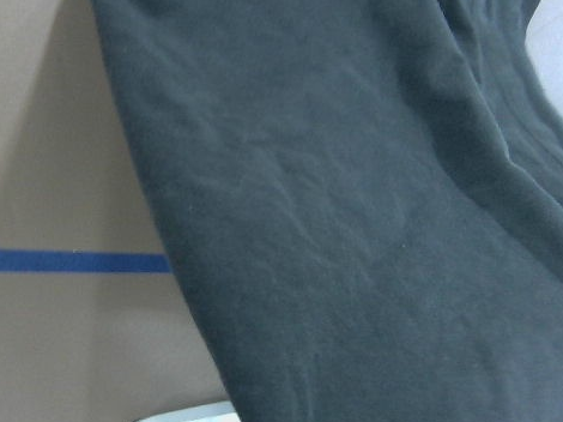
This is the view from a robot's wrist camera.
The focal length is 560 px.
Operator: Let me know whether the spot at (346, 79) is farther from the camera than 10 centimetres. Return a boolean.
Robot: true
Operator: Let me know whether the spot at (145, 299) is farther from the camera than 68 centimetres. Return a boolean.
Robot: false
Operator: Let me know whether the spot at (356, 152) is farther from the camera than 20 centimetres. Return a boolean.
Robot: true
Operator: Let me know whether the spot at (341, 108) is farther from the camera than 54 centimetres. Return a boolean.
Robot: false
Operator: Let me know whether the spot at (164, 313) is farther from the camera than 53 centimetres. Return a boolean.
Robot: false
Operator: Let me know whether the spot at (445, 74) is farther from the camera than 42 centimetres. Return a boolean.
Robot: false
